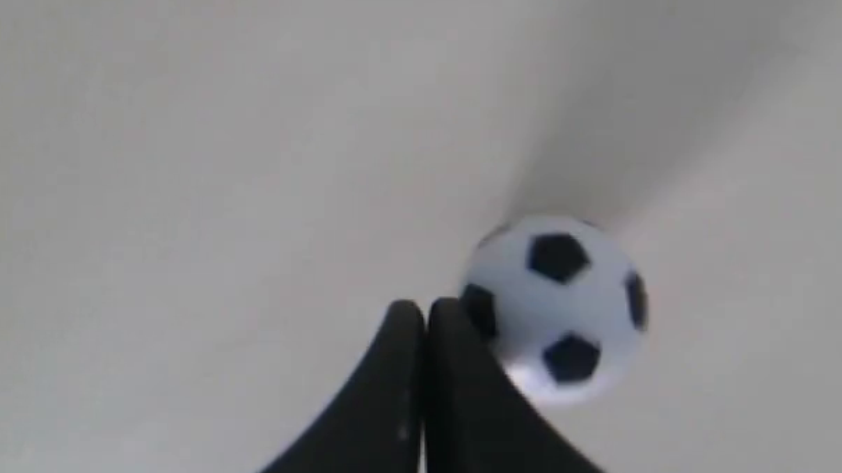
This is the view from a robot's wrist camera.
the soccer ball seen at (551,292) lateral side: right
